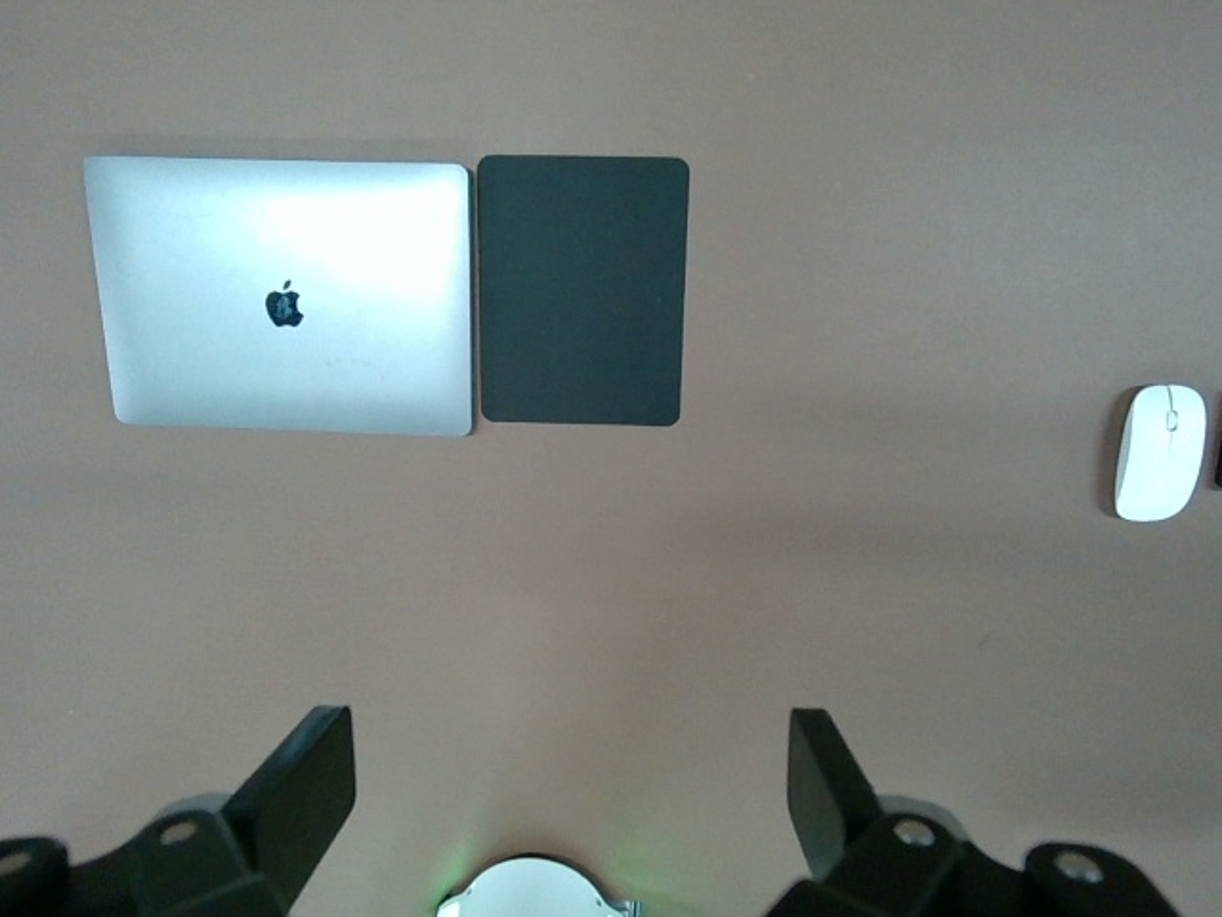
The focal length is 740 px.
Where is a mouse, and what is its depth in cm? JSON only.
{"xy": [1165, 428], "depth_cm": 57.7}
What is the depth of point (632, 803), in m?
0.692
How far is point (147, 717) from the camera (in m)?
0.684
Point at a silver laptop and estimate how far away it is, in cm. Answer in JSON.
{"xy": [277, 295], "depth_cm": 58.8}
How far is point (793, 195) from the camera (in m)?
0.568
